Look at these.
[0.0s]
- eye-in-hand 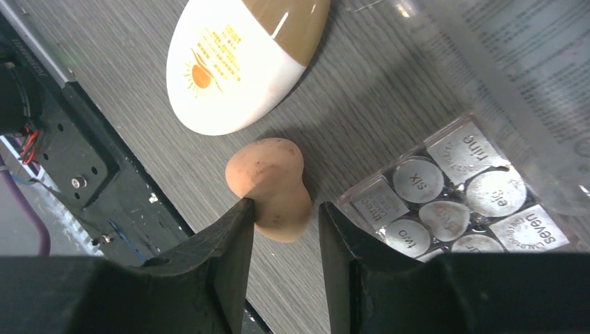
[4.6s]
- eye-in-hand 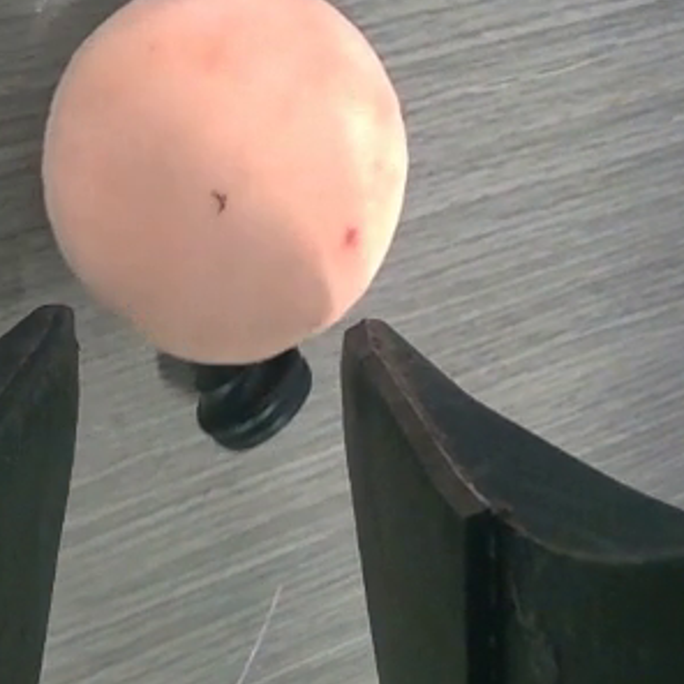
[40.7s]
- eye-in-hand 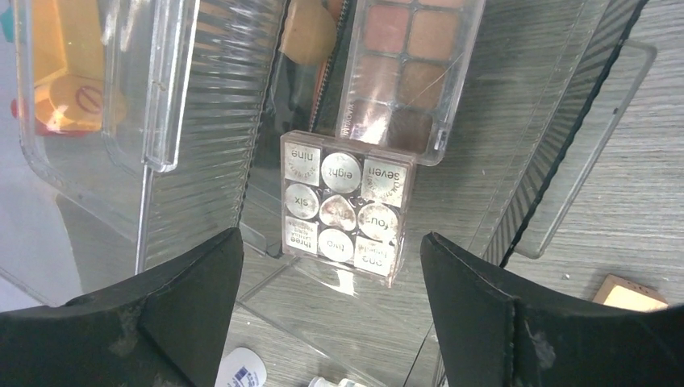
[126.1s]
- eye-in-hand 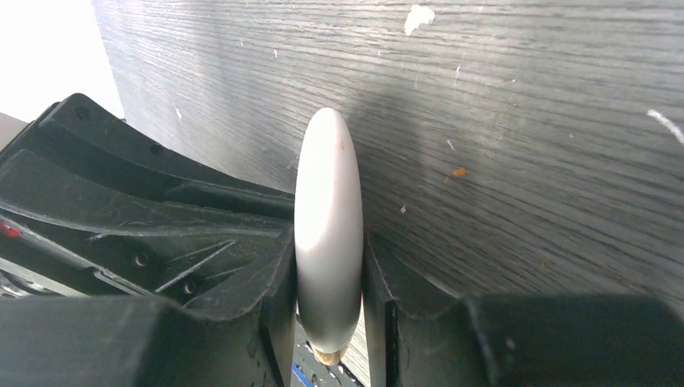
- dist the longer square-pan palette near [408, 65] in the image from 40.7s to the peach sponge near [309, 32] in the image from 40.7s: 6 cm
